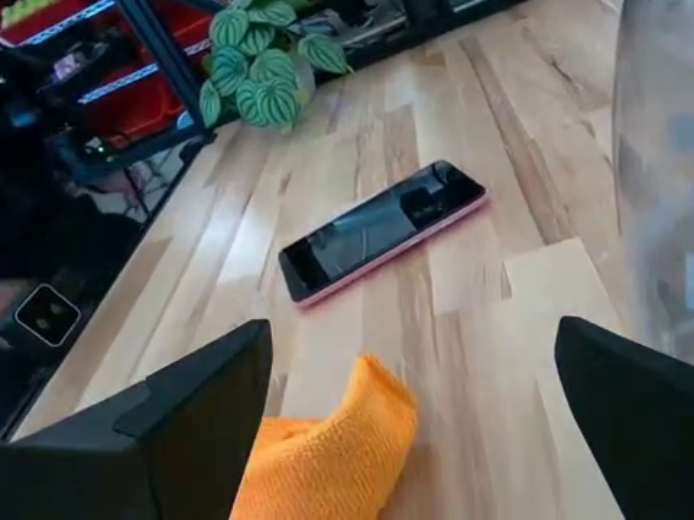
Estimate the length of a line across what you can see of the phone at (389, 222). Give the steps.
True span ≈ 15.6 cm
Endpoints: (286, 283), (467, 178)
Span in the image = √((467 − 286)² + (283 − 178)²) = 209 px
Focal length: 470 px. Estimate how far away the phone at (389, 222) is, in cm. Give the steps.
Depth = focal length × true span ÷ span in the image = 470 × 15.6 ÷ 209 = 35.1 cm
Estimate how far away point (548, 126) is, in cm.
37.4
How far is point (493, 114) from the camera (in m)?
0.42
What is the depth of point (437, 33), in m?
0.64
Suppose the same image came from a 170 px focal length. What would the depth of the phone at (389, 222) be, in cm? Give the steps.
Depth = focal length × true span ÷ span in the image = 170 × 15.6 ÷ 209 = 12.7 cm
